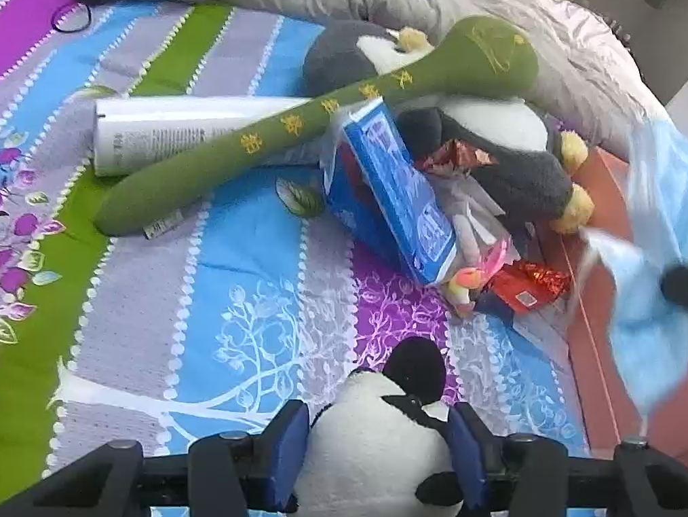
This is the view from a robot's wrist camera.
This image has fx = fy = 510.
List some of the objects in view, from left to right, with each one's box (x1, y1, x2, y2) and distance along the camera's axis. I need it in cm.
green massage hammer: [94, 16, 538, 236]; 44.8 cm
white cylindrical tube: [94, 96, 320, 177]; 32.8 cm
penguin plush toy: [303, 21, 594, 234]; 45.1 cm
blue snack package: [324, 99, 457, 285]; 35.2 cm
red candy wrapper: [415, 139, 496, 175]; 41.9 cm
red candy wrapper: [488, 260, 572, 313]; 43.8 cm

